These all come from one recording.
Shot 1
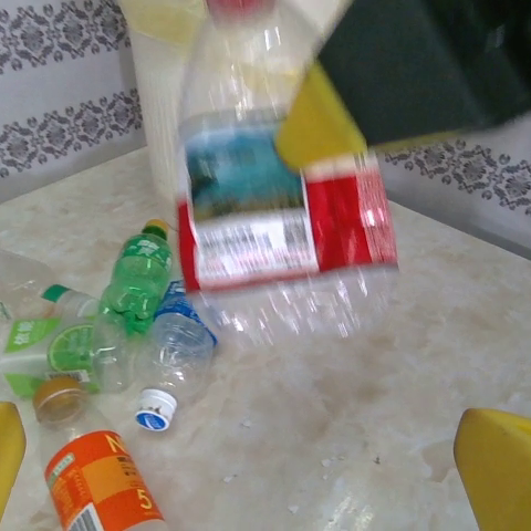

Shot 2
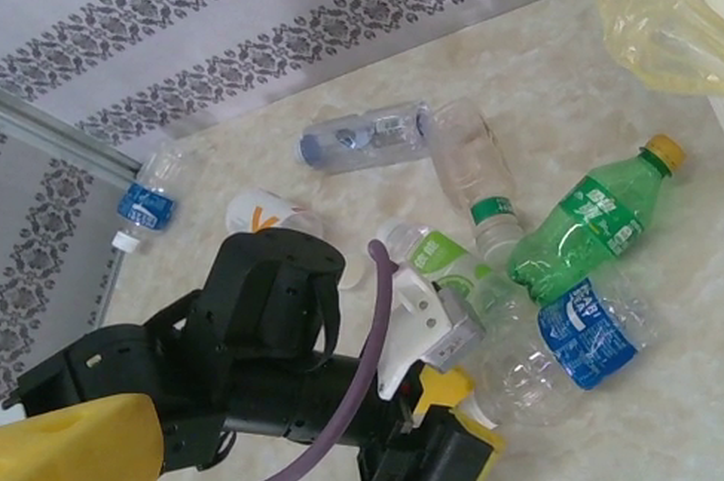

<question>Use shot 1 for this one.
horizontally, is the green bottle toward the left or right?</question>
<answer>left</answer>
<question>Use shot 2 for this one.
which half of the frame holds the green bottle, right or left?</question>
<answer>right</answer>
